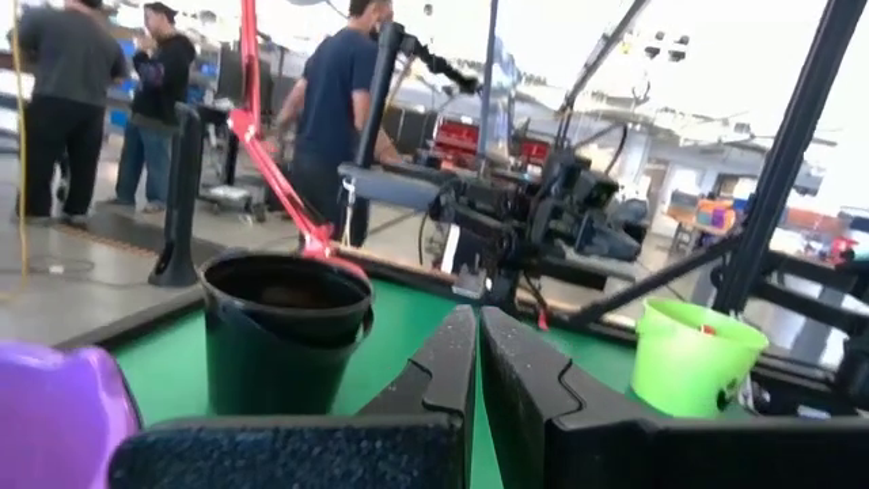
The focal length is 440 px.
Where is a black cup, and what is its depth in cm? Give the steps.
Location: (284, 333)
Endpoints: (207, 333), (368, 333)
Span in pixels = 368 - 207 = 161 px
Real span ≈ 12.7 cm
Depth = focal length · real span / span in pixels = 440 · 12.7 / 161 = 34.7 cm
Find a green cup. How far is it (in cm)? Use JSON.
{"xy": [693, 356], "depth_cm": 51.5}
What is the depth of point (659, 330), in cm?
54.5
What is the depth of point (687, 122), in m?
4.248
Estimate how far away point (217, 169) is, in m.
5.028
